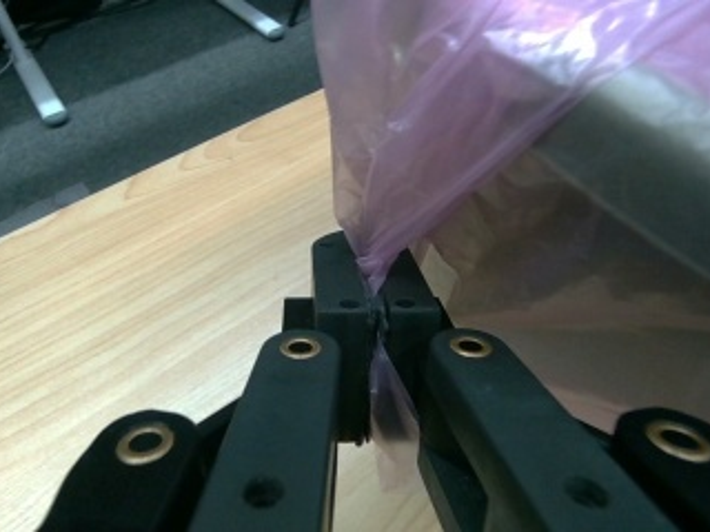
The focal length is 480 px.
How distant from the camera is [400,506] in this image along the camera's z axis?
0.203 metres

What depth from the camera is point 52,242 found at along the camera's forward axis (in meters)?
0.275

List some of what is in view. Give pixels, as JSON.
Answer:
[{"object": "bag", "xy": [469, 123]}, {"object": "bin wall", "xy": [668, 222]}]

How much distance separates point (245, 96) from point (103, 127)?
0.429 metres

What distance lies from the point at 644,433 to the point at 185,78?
1.679m

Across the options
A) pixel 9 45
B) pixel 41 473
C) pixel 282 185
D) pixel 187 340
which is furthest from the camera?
pixel 9 45

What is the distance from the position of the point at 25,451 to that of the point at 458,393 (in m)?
0.222

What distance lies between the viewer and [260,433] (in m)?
0.057

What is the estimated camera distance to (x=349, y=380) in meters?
0.086

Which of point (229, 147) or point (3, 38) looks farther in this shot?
point (3, 38)

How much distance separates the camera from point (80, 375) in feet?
0.745

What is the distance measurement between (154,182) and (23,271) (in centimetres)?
9.5

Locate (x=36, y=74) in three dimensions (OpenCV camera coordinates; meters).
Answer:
(-0.992, -0.599, 1.417)

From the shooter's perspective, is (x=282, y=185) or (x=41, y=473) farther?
(x=282, y=185)

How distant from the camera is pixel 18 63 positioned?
1433mm

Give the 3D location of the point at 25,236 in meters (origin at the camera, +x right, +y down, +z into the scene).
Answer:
(-0.201, -0.018, 0.277)

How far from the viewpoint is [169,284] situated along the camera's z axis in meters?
0.263

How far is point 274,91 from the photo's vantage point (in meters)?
1.491
